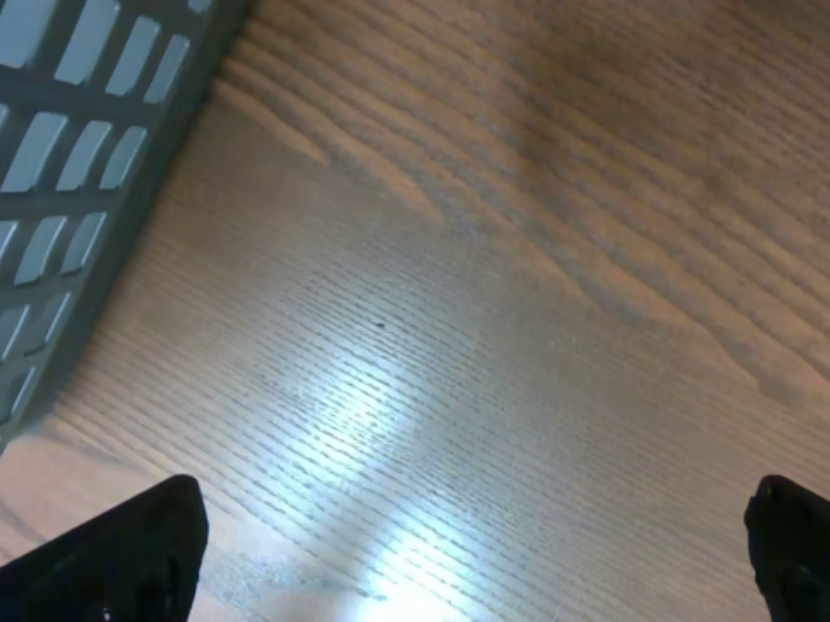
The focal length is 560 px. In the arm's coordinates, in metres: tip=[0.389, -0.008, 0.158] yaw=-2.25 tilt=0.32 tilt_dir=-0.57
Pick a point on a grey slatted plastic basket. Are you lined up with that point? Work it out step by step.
Grey slatted plastic basket: at (61, 83)
Spot straight below the gripper: (482, 335)
Error right in the image ~ -0.117 m
Error up in the image ~ 0.086 m
Image right, in the arm's axes = (cos(yaw), sin(yaw)) = (cos(-2.25), sin(-2.25)) = (-0.628, -0.778)
Image up, in the arm's axes = (-sin(yaw), cos(yaw)) = (0.778, -0.628)
Move = error right * image right + error up * image up = -0.117 * (-0.628, -0.778) + 0.086 * (0.778, -0.628) = (0.140, 0.037) m
Target = tip + move = (0.389, -0.008) + (0.140, 0.037) = (0.529, 0.029) m
Length of the move = sqrt(0.140**2 + 0.037**2) = 0.145 m
Lined up (within 0.02 m)? 0.145 >= 0.02, so no
